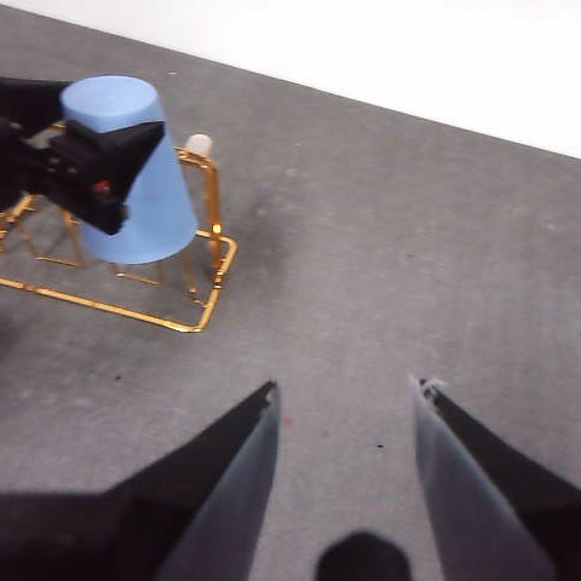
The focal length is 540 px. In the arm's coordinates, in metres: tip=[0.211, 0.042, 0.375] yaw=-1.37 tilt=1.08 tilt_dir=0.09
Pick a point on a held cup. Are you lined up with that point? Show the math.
Held cup: at (159, 207)
Going straight down, the gripper lands: below the image
Error right in the image ≈ -0.106 m
Error up in the image ≈ 0.230 m
Image right, in the arm's axes = (cos(yaw), sin(yaw)) = (cos(-1.37), sin(-1.37)) = (0.199, -0.980)
Image up, in the arm's axes = (-sin(yaw), cos(yaw)) = (0.980, 0.199)
Move = error right × image right + error up × image up = -0.106 × (0.199, -0.980) + 0.230 × (0.980, 0.199) = (0.204, 0.150) m
New position = tip + move = (0.211, 0.042) + (0.204, 0.150) = (0.415, 0.192) m
Length of the move = √(0.204² + 0.150²) = 0.253 m
Lined up (within 0.02 m)? 0.253 ≥ 0.02, so no
